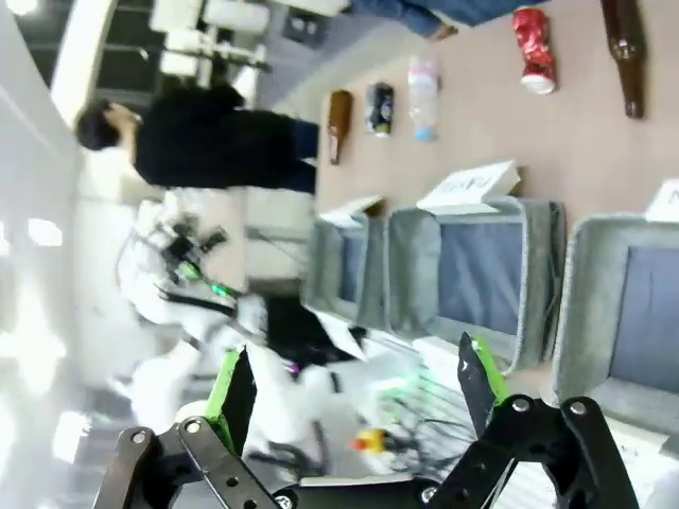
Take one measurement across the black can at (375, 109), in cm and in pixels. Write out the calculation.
Physical size ≈ 5.7 cm
Edges: (366, 109), (393, 109)
Size in pixels = 393 - 366 = 27 px
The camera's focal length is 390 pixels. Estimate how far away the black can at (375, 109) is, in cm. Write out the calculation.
Depth = focal length * physical size / size in pixels = 390 * 5.7 / 27 = 82.3 cm
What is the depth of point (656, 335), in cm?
33.1
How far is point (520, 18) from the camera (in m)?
0.438
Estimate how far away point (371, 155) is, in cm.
86.5
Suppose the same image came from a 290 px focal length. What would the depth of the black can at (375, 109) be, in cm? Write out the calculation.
Depth = focal length * physical size / size in pixels = 290 * 5.7 / 27 = 61.2 cm
